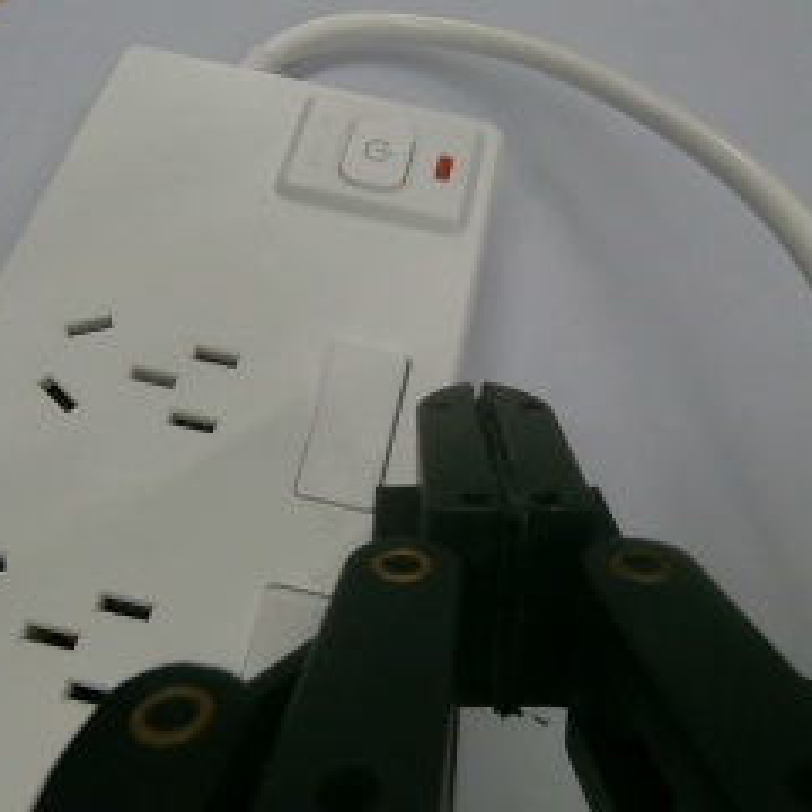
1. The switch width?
0.012 meters
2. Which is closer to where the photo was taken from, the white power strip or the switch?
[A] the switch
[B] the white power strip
B
